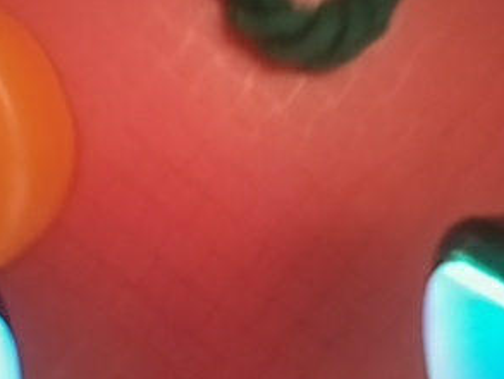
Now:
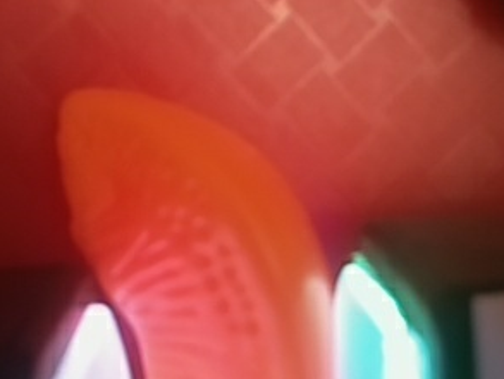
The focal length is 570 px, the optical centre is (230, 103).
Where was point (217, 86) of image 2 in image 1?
[103, 27]
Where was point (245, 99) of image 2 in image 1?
[119, 32]
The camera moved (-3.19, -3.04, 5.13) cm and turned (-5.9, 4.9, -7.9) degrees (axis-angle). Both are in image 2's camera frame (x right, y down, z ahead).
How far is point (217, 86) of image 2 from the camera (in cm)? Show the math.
Match in image 1: (103, 27)
Lens distortion: small
Without the rotation = (103, 27) rotated by (5.9, -4.9, 7.9) degrees = (64, -57)
Disparity in x = 64 - 217 = -153 px
Pixels from centre = 64 - 230 = -166 px
Depth = (focal length · move right - pixels from centre · move ahead) / disparity = (570 · (-3.19) - (-166) · 5.13) / (-153) = (-1818.3 - (-851.58)) / (-153) = -966.72 / (-153) = 6.3 cm
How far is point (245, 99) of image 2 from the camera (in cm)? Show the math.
Match in image 1: (119, 32)
Lens distortion: small
Without the rotation = (119, 32) rotated by (5.9, -4.9, 7.9) degrees = (80, -49)
Disparity in x = 80 - 245 = -165 px
Pixels from centre = 80 - 230 = -150 px
Depth = (focal length · move right - pixels from centre · move ahead) / disparity = (570 · (-3.19) - (-150) · 5.13) / (-165) = (-1818.3 - (-769.5)) / (-165) = -1048.8 / (-165) = 6.4 cm
